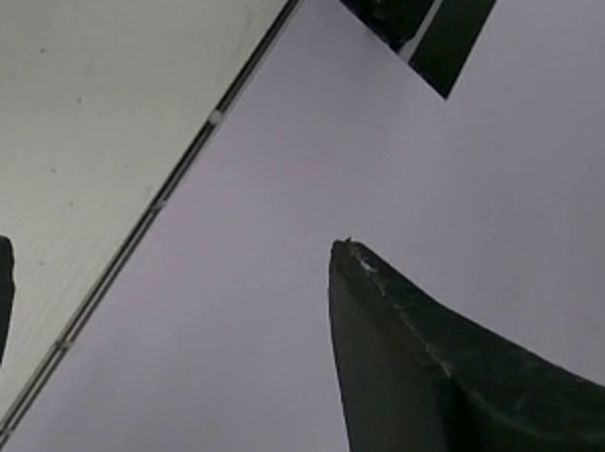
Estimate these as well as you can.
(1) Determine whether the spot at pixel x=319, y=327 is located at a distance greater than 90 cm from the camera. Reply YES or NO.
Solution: NO
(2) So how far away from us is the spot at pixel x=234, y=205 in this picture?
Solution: Estimated at 48 cm.
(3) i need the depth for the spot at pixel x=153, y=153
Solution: The camera is 46 cm from the spot at pixel x=153, y=153.
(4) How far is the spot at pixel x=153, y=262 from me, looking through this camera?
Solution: Roughly 45 cm.
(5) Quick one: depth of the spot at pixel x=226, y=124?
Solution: Maybe 49 cm.
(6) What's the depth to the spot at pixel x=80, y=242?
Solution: Approximately 43 cm.
